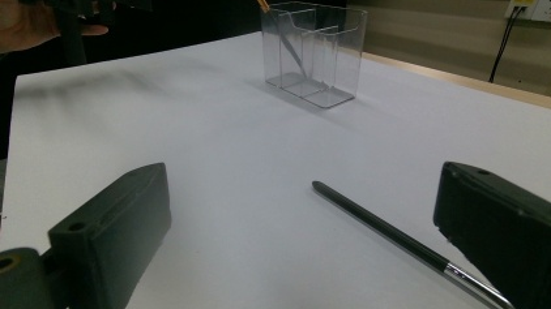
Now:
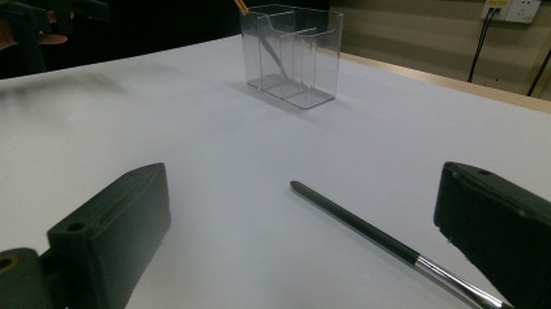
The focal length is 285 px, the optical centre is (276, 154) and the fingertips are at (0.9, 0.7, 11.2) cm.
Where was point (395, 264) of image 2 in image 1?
[423, 271]
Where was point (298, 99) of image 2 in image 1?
[317, 98]
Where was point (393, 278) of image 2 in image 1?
[421, 285]
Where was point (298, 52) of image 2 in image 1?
[319, 51]
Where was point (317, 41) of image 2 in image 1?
[339, 39]
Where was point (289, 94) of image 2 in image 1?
[308, 93]
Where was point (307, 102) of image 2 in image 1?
[327, 101]
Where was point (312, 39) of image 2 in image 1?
[334, 38]
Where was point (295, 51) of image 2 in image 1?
[316, 50]
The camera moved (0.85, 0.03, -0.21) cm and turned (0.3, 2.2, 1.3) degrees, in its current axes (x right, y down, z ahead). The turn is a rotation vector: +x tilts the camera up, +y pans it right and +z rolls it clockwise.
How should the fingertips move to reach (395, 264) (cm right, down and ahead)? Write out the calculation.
Same point in image 1: (423, 271)
Lens distortion: small
Corrected for the turn = (423, 271) rotated by (-0.3, -2.2, -1.3) degrees = (412, 267)
Disparity in x = 412 − 395 = 17 px
Pixels from centre = 412 − 276 = 136 px
Depth = (focal length × move right − pixels from centre × move ahead) ÷ disparity = (285 × 0.85 − 136 × (-0.21)) ÷ 17 = (242.25 − (-28.56)) ÷ 17 = 270.81 ÷ 17 = 15.9 cm
Right of the camera = (x − centre x) × depth ÷ focal length = (395 − 276) × 15.9 ÷ 285 = 6.6 cm
Down from the camera = (y − centre y) × depth ÷ focal length = (264 − 154) × 15.9 ÷ 285 = 6.1 cm
Offset = (right, down, depth) − fingertips = (6.6, 6.1, 15.9) − (0.9, 0.7, 11.2) = (5.7, 5.4, 4.7) cm
Between the fingers? no
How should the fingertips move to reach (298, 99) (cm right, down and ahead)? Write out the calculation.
Same point in image 1: (317, 98)
Lens distortion: small
Corrected for the turn = (317, 98) rotated by (-0.3, -2.2, -1.3) degrees = (305, 99)
Disparity in x = 305 − 298 = 7 px, too small to triangulate
Depth by eye ≈ 33.7 cm
Right of the camera = (x − centre x) × depth ÷ focal length = (298 − 276) × 33.7 ÷ 285 = 2.6 cm
Down from the camera = (y − centre y) × depth ÷ focal length = (99 − 154) × 33.7 ÷ 285 = -6.5 cm
Offset = (right, down, depth) − fingertips = (2.6, -6.5, 33.7) − (0.9, 0.7, 11.2) = (1.7, -7.2, 22.5) cm
Between the fingers? no
